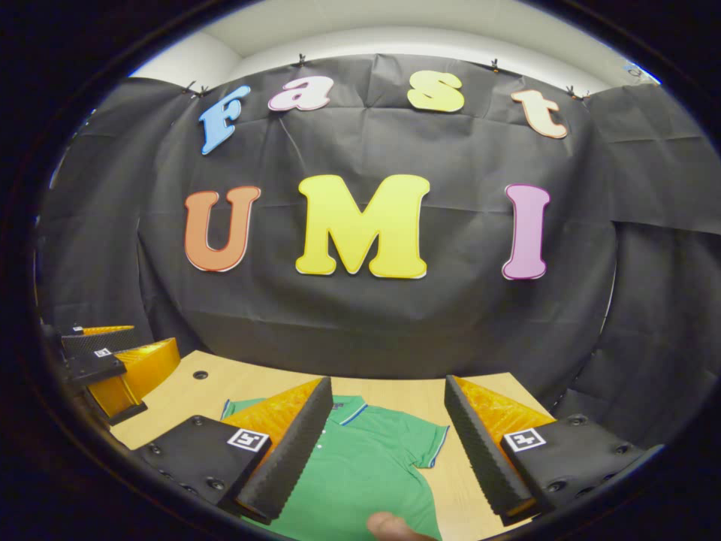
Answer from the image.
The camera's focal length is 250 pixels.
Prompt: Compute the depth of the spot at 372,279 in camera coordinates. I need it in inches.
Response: 24.9 in

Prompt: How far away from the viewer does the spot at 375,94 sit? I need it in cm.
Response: 64.8 cm

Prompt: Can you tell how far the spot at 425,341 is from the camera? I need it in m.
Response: 0.635 m

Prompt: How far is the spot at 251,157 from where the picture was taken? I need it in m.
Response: 0.659 m

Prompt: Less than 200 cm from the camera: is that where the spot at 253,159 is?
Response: yes

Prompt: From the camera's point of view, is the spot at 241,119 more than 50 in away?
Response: no

